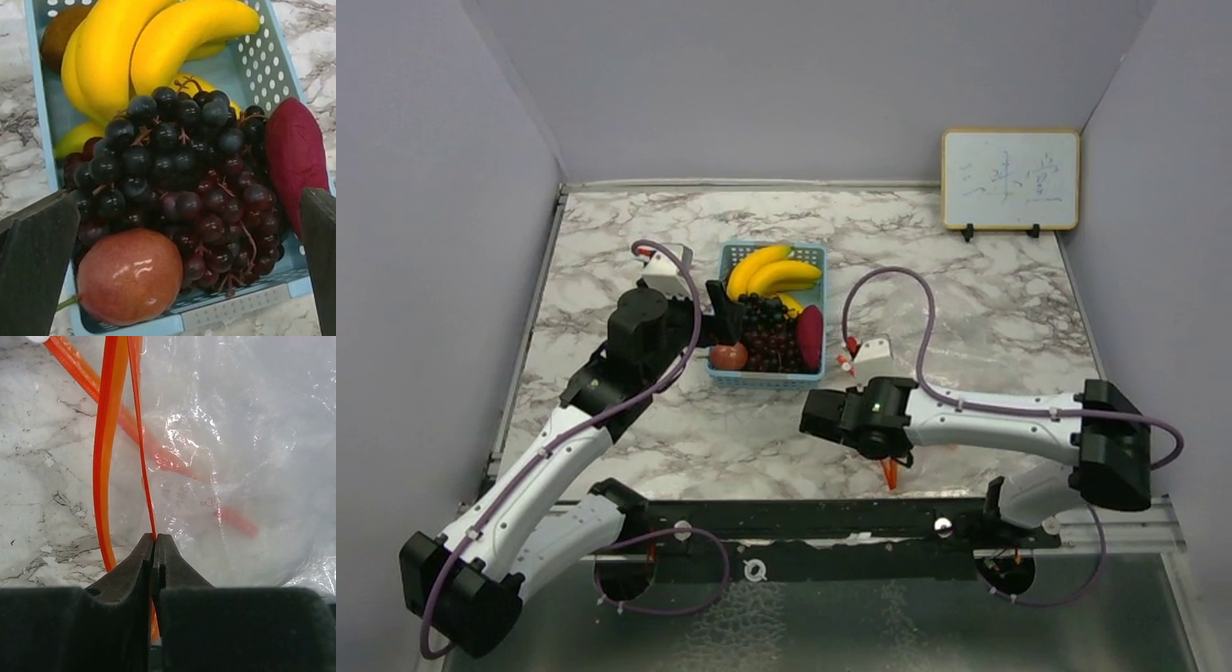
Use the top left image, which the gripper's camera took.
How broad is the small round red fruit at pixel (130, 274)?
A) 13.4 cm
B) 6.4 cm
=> B)
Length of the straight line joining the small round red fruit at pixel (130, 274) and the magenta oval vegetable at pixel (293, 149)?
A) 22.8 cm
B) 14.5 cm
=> B)
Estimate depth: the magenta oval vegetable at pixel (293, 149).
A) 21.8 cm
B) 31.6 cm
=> B)
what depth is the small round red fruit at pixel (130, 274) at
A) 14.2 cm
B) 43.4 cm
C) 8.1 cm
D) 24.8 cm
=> D)
